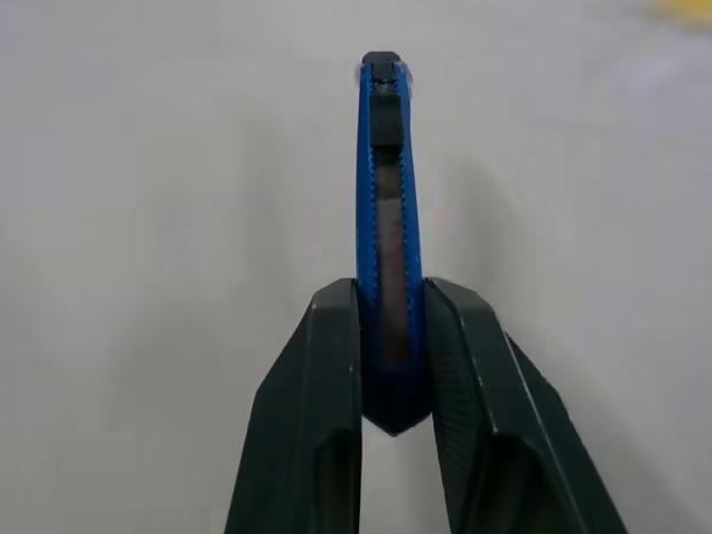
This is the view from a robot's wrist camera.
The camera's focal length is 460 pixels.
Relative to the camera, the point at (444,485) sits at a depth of 7.3 cm.
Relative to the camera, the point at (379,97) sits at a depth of 12.2 cm.
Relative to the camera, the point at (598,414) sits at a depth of 11.1 cm.
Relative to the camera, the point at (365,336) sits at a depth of 8.4 cm.
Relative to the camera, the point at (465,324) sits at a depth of 7.2 cm.
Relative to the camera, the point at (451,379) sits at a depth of 7.1 cm.
